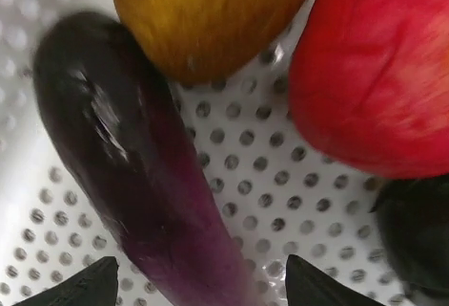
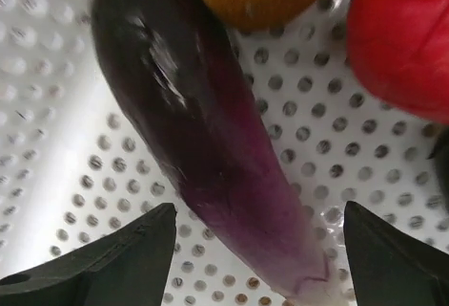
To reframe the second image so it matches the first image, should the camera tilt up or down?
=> Up.
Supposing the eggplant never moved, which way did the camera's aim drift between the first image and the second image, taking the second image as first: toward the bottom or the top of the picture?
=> The top.
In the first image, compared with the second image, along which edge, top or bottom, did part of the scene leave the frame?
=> Bottom.
